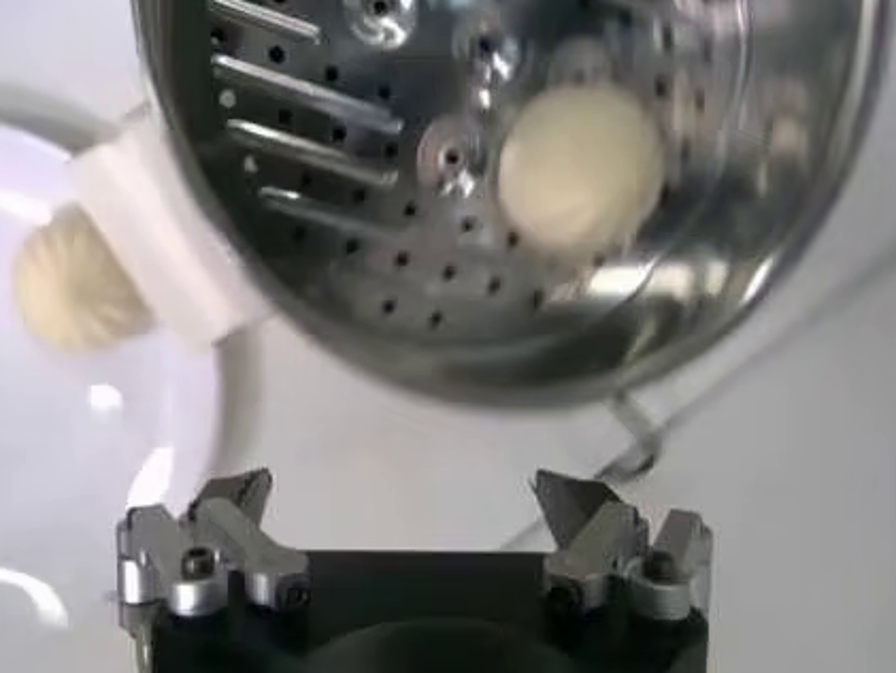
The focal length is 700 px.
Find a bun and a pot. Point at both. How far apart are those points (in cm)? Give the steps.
Bun: pixel (582, 167), depth ≈ 29.4 cm
Pot: pixel (324, 248), depth ≈ 31.4 cm
Gap in the image plane ≈ 11.5 cm
Depth gap = 31.4 − 29.4 = 2.0 cm
Straight-line distance = √(gap in the image plane² + depth gap²) = √(11.5² + 2.0²) = 11.7 cm
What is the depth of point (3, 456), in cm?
43.0
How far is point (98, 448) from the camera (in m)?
0.442
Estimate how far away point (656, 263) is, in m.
0.333
